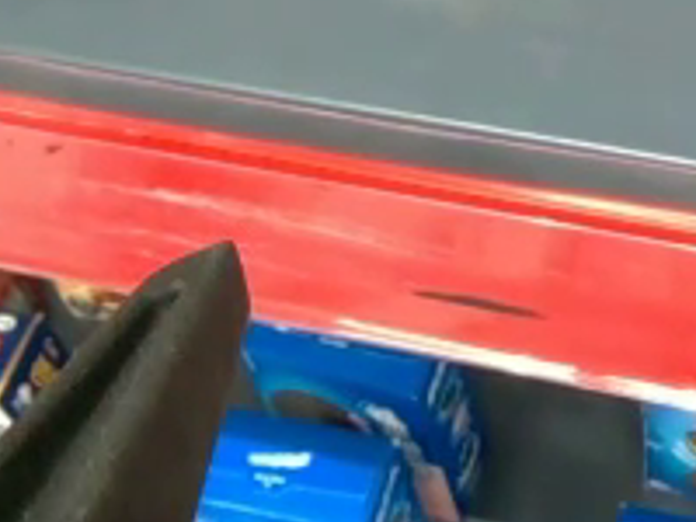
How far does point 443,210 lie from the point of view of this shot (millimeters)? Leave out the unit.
228
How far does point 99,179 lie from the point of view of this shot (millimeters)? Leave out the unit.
262
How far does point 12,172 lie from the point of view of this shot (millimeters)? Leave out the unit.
271
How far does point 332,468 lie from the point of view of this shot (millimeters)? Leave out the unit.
537
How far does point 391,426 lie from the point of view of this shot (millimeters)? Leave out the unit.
561
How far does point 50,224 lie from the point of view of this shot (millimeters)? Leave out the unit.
275
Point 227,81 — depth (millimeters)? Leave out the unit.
251
